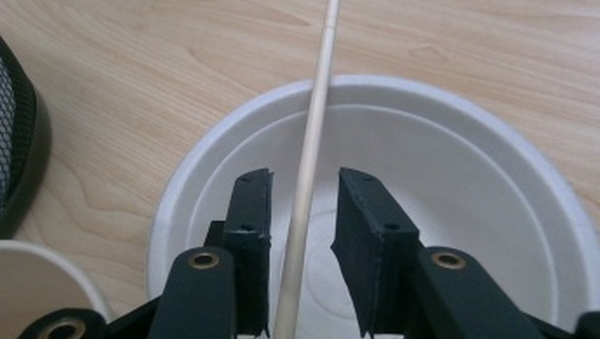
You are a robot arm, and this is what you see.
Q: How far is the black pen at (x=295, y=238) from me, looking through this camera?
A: I can't spot any black pen.
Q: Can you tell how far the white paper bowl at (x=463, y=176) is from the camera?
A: approx. 14.5cm
